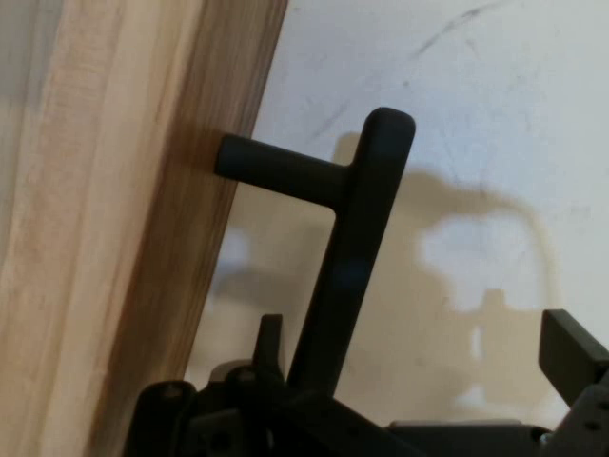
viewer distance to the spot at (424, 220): 23.8cm
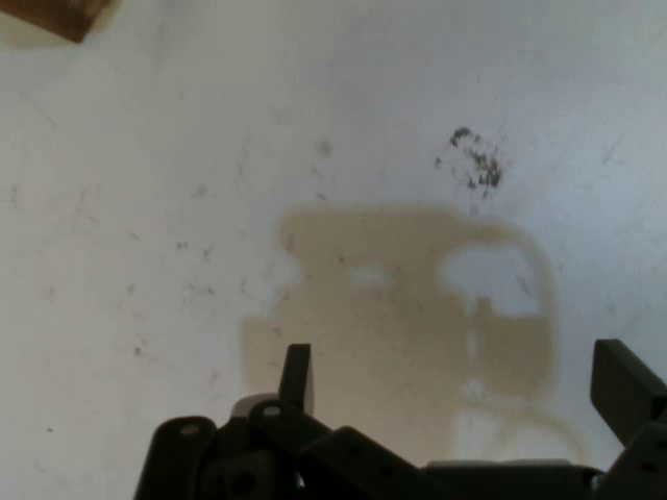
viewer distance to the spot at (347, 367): 35.3cm
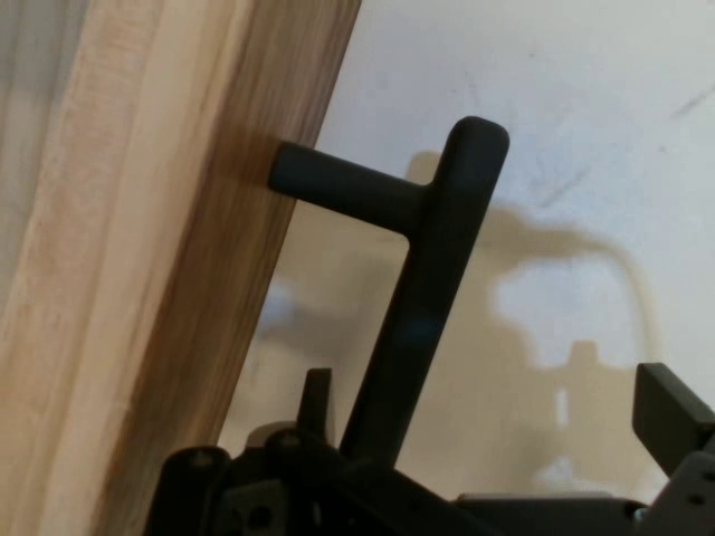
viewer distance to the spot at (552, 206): 23.3cm
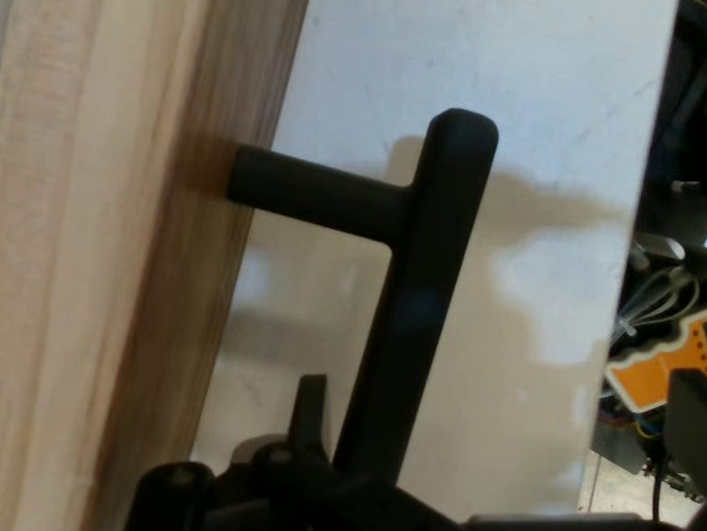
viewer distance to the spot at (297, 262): 23.8cm
